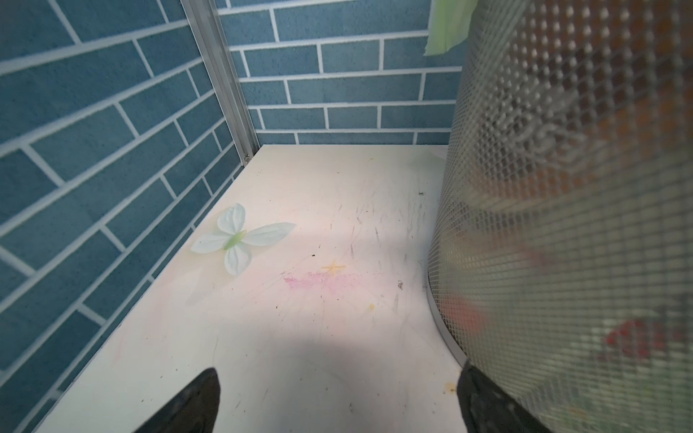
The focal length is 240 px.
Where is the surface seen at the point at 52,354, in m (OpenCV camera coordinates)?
(-0.263, 0.100, 0.223)

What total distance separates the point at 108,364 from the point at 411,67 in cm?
47.5

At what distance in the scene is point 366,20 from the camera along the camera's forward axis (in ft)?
1.092

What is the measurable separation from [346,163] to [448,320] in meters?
0.270

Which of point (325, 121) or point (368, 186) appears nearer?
point (368, 186)

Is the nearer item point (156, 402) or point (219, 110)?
point (156, 402)

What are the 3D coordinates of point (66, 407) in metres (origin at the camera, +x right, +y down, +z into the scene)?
(-0.204, 0.119, 0.182)

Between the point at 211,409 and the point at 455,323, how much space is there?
5.97 inches

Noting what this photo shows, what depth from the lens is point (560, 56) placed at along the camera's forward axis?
0.078 meters

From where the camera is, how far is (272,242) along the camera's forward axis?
280 millimetres

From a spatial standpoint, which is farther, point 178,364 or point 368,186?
point 368,186

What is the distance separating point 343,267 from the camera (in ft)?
0.804

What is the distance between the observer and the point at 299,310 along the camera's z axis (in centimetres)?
21.8

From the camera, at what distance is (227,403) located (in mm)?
173

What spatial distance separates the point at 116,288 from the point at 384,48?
1.472ft

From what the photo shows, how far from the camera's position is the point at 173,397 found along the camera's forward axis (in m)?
0.180

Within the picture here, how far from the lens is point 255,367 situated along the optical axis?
7.41 inches
